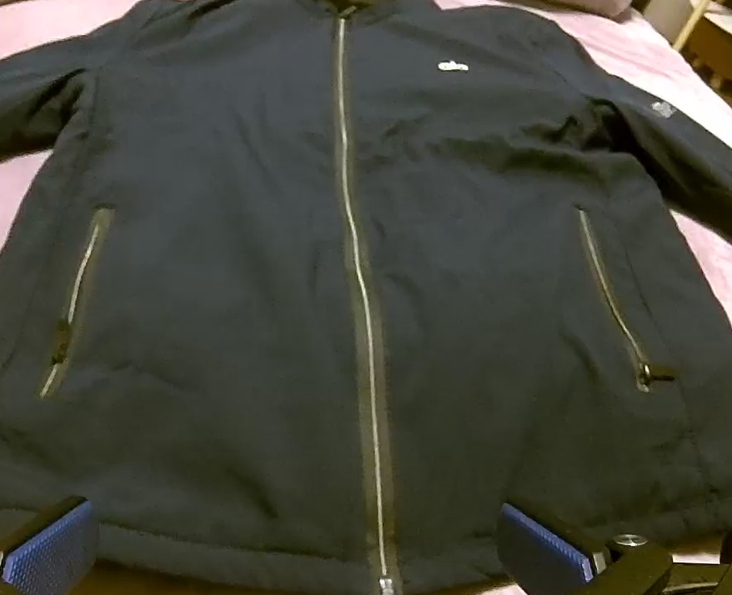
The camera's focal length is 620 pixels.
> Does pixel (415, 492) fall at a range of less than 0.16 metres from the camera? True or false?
False
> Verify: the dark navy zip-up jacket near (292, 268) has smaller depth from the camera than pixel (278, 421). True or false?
False
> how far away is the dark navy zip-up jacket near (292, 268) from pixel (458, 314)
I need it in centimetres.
11.1 centimetres
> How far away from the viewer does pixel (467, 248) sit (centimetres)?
44.0 centimetres
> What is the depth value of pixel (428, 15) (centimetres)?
69.3 centimetres
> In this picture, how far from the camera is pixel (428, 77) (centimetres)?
59.9 centimetres
